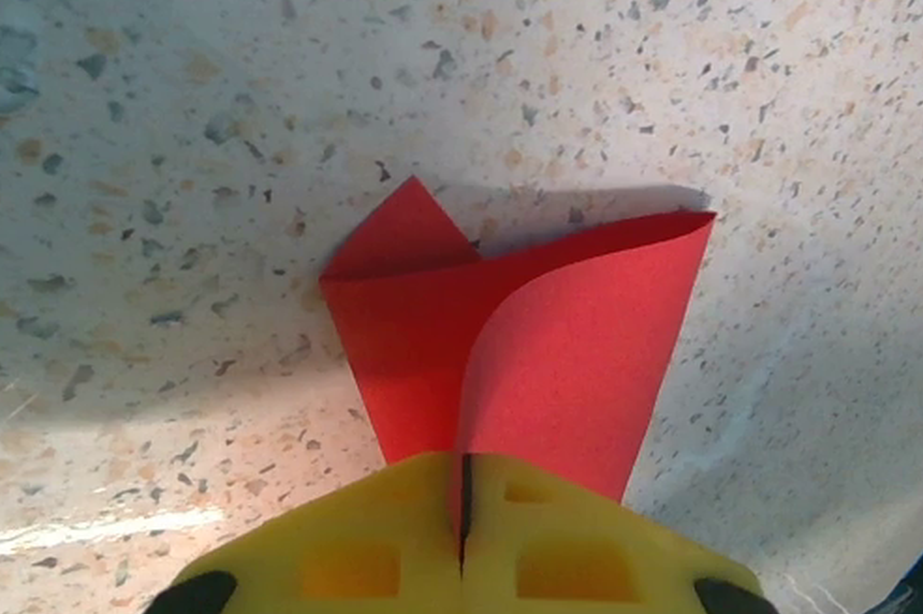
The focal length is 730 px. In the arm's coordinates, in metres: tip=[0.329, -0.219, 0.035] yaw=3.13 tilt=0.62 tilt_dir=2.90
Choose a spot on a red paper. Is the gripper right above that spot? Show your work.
Red paper: pixel (530, 356)
Where the gripper would land: (409, 425)
Error right in the image ≈ 0.026 m
Error up in the image ≈ -0.006 m, ignoring height (the point only appears above the landing spot because of the viewpoint)
Image right, in the arm's axes = (cos(yaw), sin(yaw)) = (cos(3.13), sin(3.13)) = (-1.000, 0.012)
Image up, in the arm's axes = (-sin(yaw), cos(yaw)) = (-0.012, -1.000)
Move = error right * image right + error up * image up = 0.026 * (-1.000, 0.012) + (-0.006) * (-0.012, -1.000) = (-0.026, 0.006) m
New position = tip + move = (0.329, -0.219) + (-0.026, 0.006) = (0.303, -0.213) m
Length of the move = sqrt((-0.026)^2 + 0.006^2) = 0.027 m
Lined up (within 0.02 m)? 0.027 >= 0.02, so no
